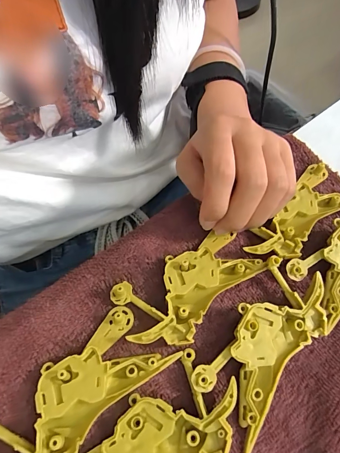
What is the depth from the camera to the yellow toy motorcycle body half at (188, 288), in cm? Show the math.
Edges: (126, 339), (264, 262)
Actual span across the view ≈ 10.2 cm
Apparent span = √((264 - 126)² + (339 - 262)²) = 158 px
Focal length ≈ 310 px
Depth = focal length × actual span / apparent span = 310 × 10.2 / 158 = 20.0 cm
